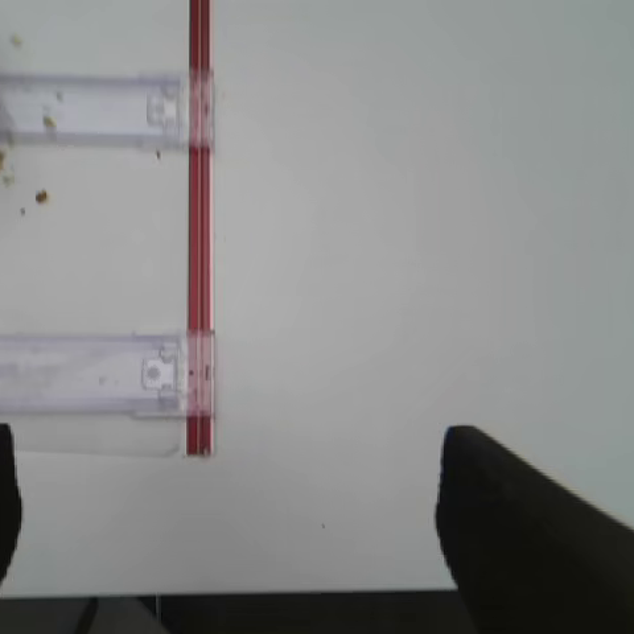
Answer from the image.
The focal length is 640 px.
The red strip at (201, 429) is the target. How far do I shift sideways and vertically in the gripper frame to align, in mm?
11 millimetres to the left, then 83 millimetres down.

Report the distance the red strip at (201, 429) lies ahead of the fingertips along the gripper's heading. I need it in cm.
14.1 centimetres.

